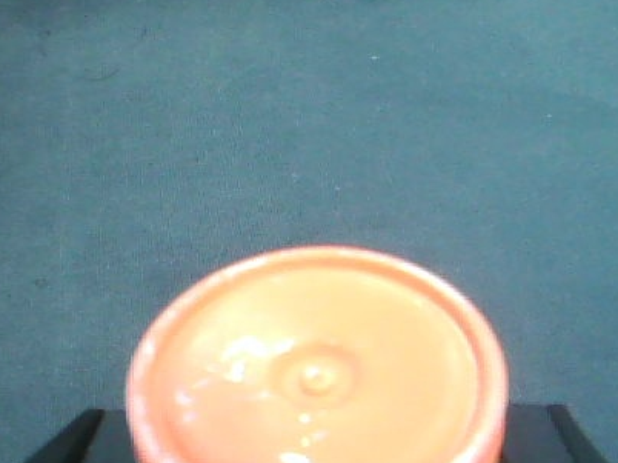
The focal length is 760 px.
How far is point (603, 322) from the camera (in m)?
0.526
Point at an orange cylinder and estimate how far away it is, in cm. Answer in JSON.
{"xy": [318, 393], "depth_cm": 9.1}
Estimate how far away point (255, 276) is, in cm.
10.5
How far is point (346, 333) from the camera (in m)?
0.098
